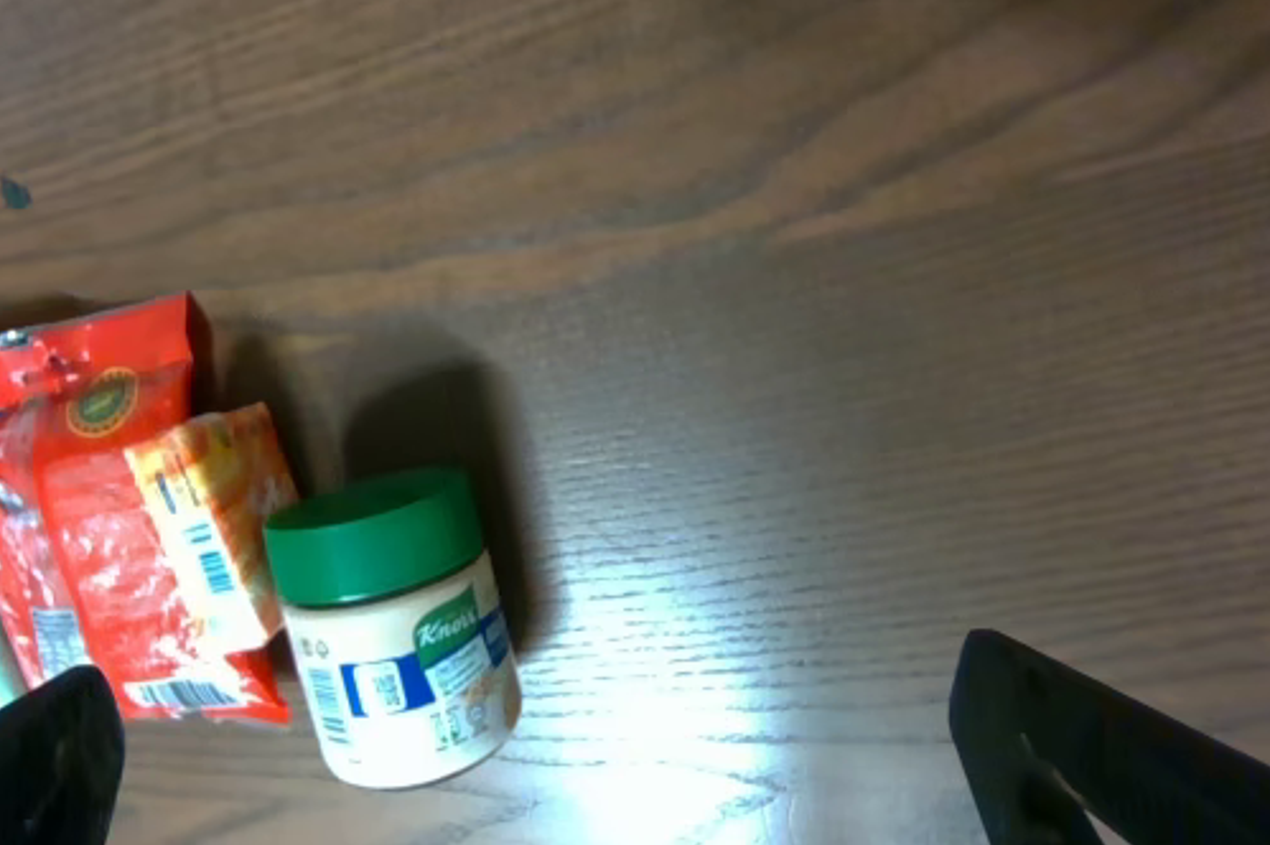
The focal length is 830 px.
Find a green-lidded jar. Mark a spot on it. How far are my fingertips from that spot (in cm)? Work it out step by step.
Where the fingertips would meet: pixel (512, 722), depth ≈ 9.5 cm
Green-lidded jar: pixel (377, 558), depth ≈ 23.2 cm
Forward = object depth − fingertip depth = 23.2 − 9.5 = 13.7 cm
Right of the fingertips ≈ -3.8 cm
Down from the fingertips ≈ 0.4 cm
Straight-line distance = √(forward² + right² + down²) = √(13.7² + (-3.8)² + 0.4²) = 14.2 cm
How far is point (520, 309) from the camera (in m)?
0.27
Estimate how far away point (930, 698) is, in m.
0.26
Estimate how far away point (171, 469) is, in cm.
25.6
